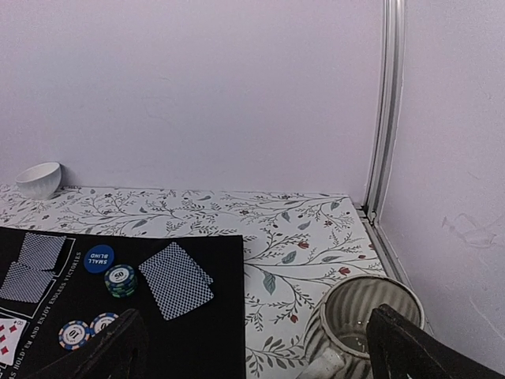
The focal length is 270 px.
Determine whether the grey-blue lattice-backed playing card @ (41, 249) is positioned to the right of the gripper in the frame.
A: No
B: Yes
A: No

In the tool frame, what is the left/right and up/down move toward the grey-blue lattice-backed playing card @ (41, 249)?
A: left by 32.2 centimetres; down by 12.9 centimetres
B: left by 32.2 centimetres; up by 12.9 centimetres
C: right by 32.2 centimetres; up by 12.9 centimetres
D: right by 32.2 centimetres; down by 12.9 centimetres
A: left by 32.2 centimetres; down by 12.9 centimetres

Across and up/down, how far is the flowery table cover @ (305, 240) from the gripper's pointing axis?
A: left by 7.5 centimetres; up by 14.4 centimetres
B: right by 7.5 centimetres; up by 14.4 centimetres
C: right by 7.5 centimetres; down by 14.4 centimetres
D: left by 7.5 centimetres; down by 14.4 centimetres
C: right by 7.5 centimetres; down by 14.4 centimetres

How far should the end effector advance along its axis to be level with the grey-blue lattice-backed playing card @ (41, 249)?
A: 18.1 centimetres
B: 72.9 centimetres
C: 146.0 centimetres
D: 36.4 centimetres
A: 18.1 centimetres

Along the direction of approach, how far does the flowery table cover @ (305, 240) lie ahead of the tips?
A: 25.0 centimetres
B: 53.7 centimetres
A: 25.0 centimetres

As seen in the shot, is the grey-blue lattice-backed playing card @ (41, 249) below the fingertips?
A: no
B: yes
A: no

